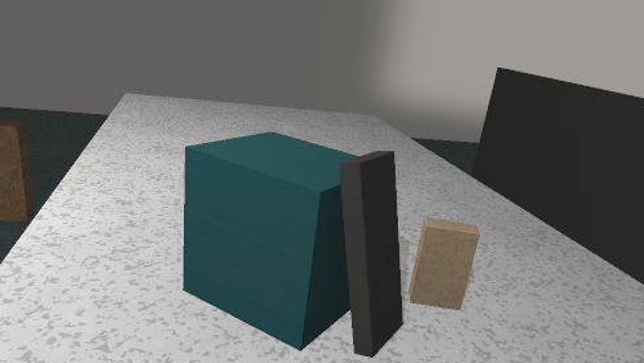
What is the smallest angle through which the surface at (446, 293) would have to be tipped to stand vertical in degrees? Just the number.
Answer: 0
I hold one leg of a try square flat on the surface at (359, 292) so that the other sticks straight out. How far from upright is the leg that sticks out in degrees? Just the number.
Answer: 90
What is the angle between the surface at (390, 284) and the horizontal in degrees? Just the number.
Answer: 76
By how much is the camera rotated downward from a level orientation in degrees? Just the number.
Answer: 18
